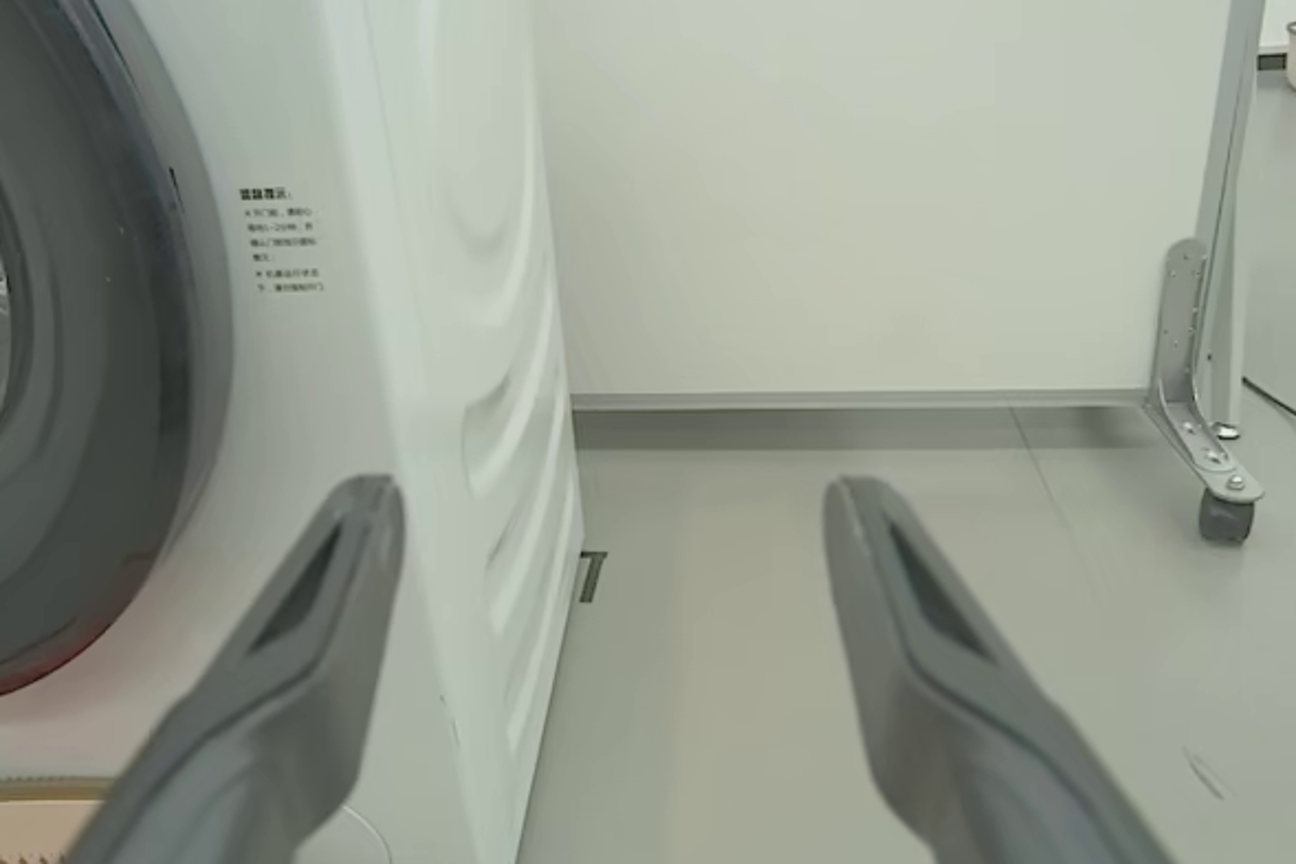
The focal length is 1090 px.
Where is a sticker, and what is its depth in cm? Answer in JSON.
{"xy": [273, 216], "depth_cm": 41.3}
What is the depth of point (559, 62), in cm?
85.8
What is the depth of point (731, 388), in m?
0.98
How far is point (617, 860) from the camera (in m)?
0.65
